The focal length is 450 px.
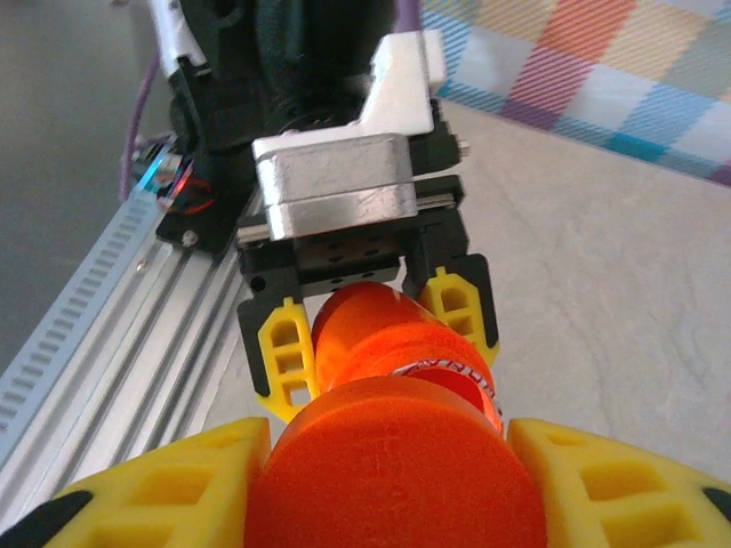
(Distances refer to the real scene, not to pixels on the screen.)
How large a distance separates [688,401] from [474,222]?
28.3 cm

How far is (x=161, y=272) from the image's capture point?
1.398 ft

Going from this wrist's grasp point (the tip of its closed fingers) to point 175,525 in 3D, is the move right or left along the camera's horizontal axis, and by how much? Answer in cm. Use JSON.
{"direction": "left", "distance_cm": 2.5}

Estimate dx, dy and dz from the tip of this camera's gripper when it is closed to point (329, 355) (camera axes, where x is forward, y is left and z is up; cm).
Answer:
(5.8, 1.2, 0.8)

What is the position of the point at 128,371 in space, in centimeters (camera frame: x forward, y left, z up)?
(37.6, 19.6, -8.1)

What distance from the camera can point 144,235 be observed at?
44.2cm

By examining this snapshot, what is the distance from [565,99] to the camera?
0.655 metres

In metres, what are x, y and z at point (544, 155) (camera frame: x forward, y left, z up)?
(0.601, -0.248, 0.161)

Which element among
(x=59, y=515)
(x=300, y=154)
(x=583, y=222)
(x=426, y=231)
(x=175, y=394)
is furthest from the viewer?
(x=583, y=222)

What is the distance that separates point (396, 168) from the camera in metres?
0.119

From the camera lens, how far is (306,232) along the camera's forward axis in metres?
0.118

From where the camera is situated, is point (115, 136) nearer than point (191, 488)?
No

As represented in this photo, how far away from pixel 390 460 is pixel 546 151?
624 millimetres

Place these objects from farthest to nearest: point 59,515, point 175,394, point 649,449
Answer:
point 649,449
point 175,394
point 59,515

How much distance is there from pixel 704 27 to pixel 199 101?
1.955 feet

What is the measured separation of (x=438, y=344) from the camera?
0.394 feet

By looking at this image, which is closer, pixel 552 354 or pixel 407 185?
pixel 407 185

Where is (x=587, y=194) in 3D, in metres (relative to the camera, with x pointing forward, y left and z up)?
(0.575, -0.293, 0.104)

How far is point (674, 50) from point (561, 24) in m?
0.147

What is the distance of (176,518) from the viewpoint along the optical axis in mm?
57

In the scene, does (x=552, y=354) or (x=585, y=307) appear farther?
(x=585, y=307)

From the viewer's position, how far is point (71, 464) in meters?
0.337

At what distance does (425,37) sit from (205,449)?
0.119 metres

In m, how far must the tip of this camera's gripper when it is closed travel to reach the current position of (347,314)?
0.069

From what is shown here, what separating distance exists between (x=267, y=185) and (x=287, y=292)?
64 mm

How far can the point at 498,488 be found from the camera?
7.0 centimetres

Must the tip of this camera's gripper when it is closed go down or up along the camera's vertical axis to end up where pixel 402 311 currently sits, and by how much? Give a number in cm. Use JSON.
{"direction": "up", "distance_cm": 2.4}
